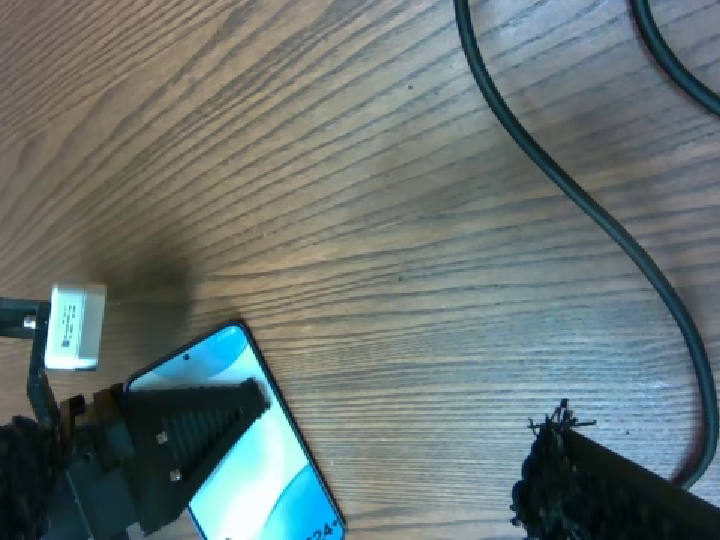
how far is it the white adapter seen at (72, 339) to the phone seen at (263, 500)
I need it in cm. Around 15.0 centimetres.
How wide must the gripper open to fit around the white adapter seen at (72, 339) in cm? I'd say 2.3 centimetres.
what is distance of the white adapter seen at (72, 339) to the camera
I need it in cm. I'd estimate 22.0 centimetres.
Longest side of the white adapter seen at (72, 339) — how long in cm? I'd say 3.9 centimetres.
